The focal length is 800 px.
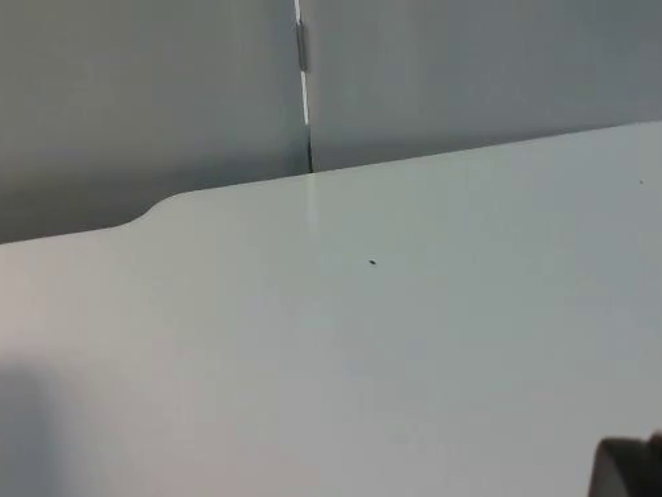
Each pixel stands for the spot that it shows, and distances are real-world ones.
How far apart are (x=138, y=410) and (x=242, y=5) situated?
314 millimetres

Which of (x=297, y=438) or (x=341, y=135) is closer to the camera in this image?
(x=297, y=438)

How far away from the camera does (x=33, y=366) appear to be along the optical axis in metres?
0.60

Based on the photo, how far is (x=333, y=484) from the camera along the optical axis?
0.53 metres

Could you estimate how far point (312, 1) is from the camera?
2.082 feet

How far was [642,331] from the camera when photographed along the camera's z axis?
600mm

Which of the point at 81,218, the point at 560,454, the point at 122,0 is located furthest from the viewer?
the point at 81,218

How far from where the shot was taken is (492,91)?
0.72m

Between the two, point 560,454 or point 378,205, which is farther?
point 378,205

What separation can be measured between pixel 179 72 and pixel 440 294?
278 millimetres

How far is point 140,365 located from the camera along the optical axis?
23.63 inches

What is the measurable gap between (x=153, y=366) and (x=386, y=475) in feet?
0.63

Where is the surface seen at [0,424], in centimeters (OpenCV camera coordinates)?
(-23.3, 12.5, 57.2)

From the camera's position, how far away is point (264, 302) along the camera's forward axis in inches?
25.01

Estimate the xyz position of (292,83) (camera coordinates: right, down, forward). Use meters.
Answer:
(-0.032, -0.139, 0.688)

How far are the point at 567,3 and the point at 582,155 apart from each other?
136 millimetres

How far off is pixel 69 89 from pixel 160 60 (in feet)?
0.26

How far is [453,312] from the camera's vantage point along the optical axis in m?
0.62

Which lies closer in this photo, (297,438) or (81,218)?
(297,438)

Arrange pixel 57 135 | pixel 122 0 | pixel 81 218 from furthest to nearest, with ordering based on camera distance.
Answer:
pixel 81 218
pixel 57 135
pixel 122 0

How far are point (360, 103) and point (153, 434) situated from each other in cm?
33.3

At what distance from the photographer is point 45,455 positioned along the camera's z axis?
21.85 inches

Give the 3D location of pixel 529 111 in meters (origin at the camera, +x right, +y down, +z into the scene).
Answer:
(0.182, -0.125, 0.744)
